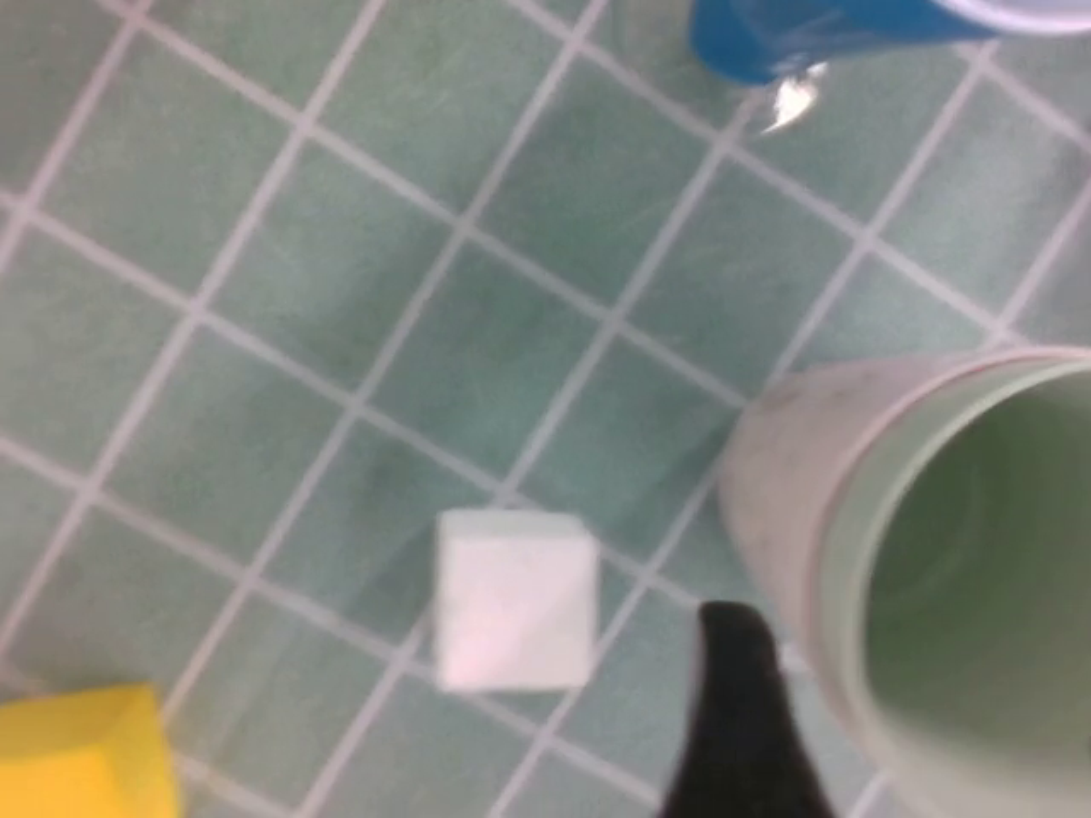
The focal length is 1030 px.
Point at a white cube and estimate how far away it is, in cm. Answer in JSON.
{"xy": [515, 600], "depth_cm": 22.2}
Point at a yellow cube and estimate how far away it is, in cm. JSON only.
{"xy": [84, 757], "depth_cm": 20.9}
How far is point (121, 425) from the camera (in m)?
0.237
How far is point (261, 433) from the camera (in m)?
0.239
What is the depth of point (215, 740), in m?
0.248
